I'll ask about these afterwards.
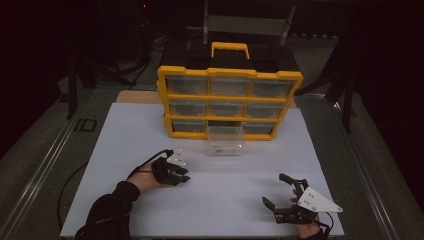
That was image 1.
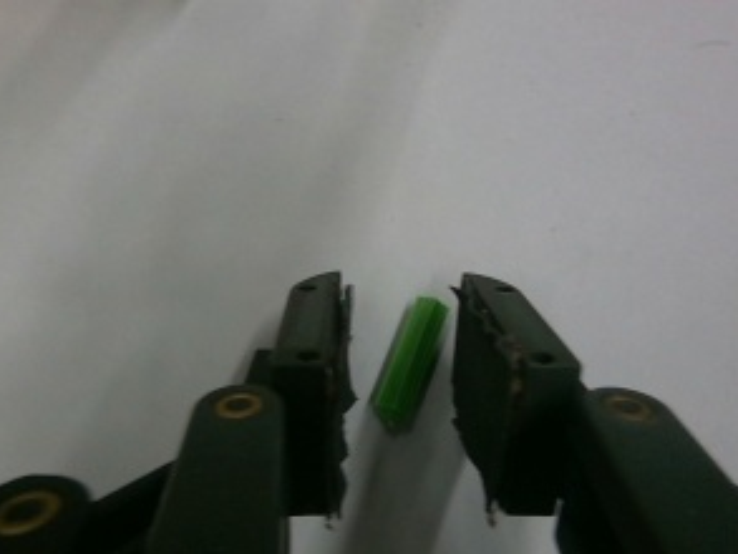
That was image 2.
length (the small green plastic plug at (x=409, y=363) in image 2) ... 3 cm.
